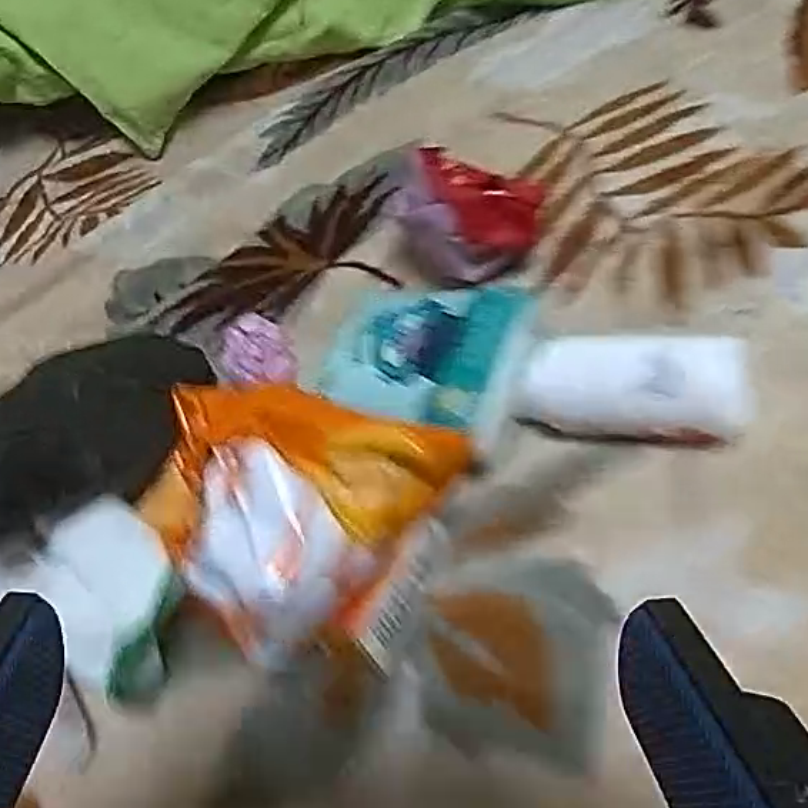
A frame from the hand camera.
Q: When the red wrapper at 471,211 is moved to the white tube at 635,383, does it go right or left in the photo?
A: Right.
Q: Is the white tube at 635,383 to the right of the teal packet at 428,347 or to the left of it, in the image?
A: Right.
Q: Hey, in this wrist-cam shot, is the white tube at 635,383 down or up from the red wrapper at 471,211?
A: Down.
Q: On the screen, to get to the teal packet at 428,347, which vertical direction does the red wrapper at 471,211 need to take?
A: Down.
